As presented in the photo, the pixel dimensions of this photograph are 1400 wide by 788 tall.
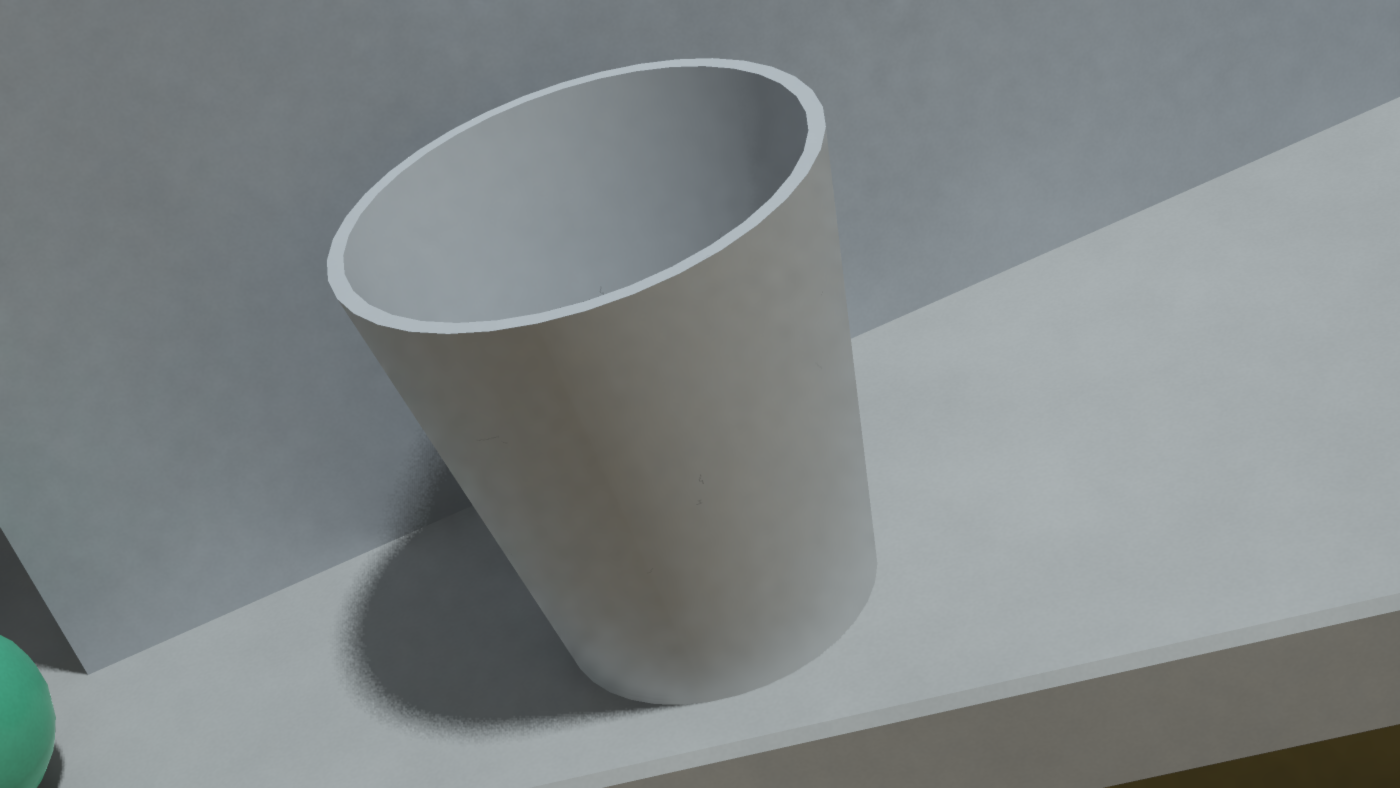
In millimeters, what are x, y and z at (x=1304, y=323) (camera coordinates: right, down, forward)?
(124, -14, 420)

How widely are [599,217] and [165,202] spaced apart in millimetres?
85

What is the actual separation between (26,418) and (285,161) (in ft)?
0.242

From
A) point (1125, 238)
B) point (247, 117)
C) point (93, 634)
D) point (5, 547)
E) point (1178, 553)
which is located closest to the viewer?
point (1178, 553)

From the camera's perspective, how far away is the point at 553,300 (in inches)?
15.84

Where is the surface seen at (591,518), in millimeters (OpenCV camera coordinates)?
(-18, 21, 346)

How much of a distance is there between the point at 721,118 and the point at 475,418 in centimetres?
8.3

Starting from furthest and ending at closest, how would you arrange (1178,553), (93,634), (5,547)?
(5,547) > (93,634) > (1178,553)

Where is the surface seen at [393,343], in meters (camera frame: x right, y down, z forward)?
(-0.050, -0.008, 0.333)

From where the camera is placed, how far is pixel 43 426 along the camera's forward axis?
1.356 feet

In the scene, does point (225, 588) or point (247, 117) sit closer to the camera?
point (247, 117)

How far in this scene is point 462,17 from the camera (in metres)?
0.403

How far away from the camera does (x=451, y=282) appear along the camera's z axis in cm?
38.7

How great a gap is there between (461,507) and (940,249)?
12.1cm

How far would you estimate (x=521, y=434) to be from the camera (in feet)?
1.099

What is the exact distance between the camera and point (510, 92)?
413 mm

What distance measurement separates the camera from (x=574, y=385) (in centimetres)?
32.5

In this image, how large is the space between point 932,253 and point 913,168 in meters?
0.022

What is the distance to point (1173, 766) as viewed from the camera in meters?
0.367

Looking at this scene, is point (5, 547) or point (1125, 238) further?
point (5, 547)

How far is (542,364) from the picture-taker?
0.323 meters

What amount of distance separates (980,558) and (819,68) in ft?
0.369
